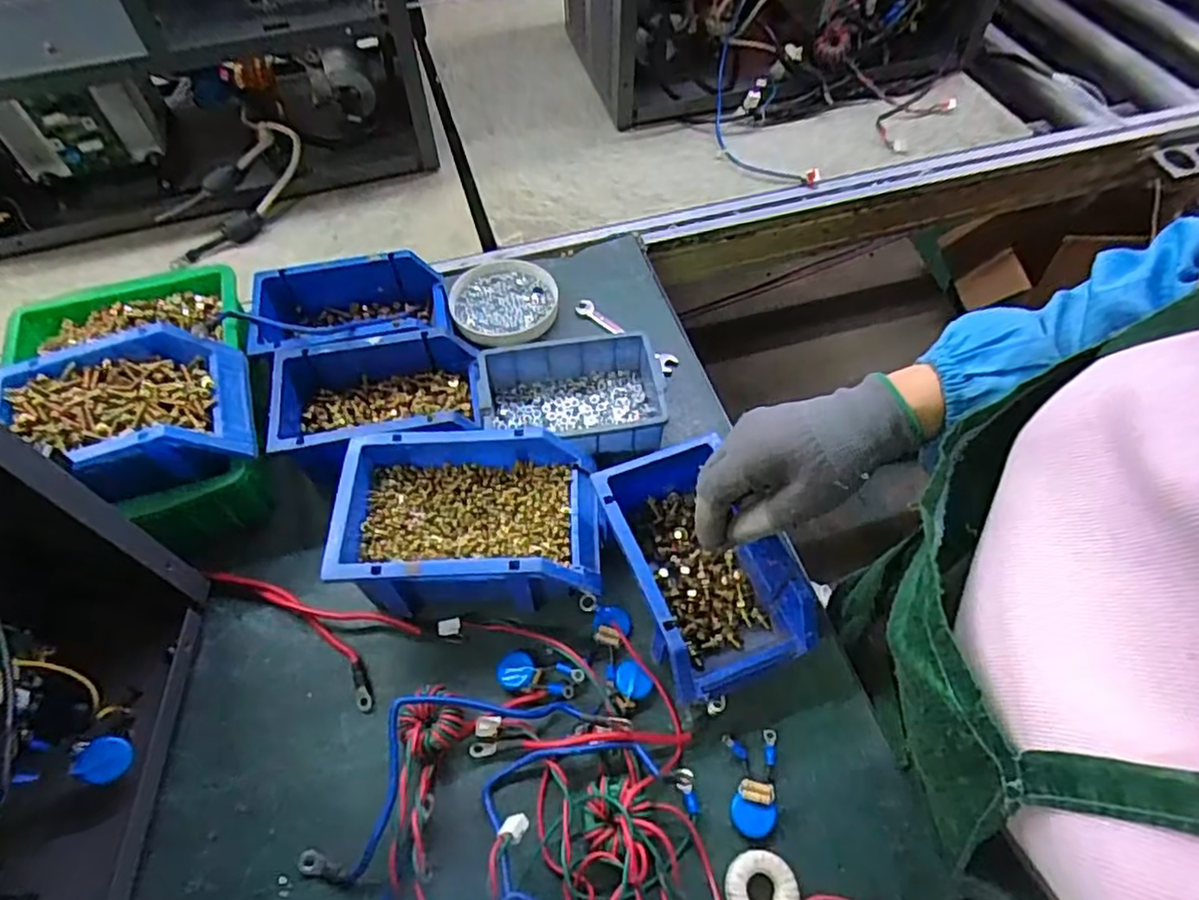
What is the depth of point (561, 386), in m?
0.540
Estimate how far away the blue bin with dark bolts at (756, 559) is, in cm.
46.7
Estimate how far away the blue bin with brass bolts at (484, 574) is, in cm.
48.9
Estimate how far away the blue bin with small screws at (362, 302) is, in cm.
60.5
